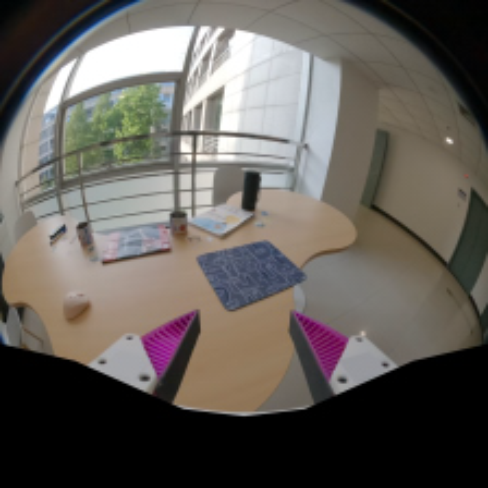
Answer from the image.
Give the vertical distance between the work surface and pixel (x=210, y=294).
It's 0.0 cm up.
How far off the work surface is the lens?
It's 40.4 cm up.
